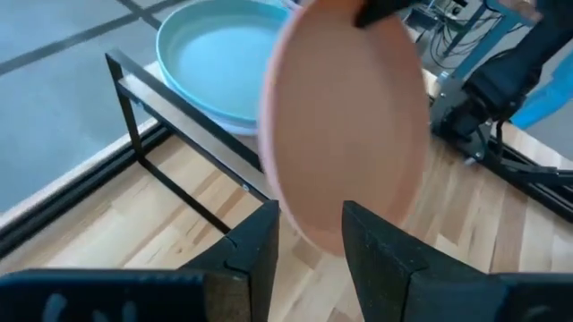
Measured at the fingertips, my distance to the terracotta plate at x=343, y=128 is 11.5 centimetres.
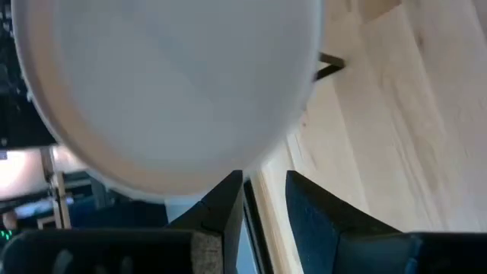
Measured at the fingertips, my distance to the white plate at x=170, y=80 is 10.7 centimetres.
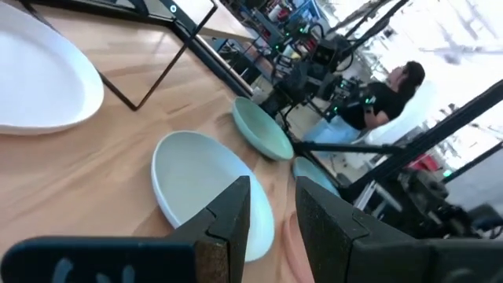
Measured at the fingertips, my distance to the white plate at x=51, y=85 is 30.5 centimetres.
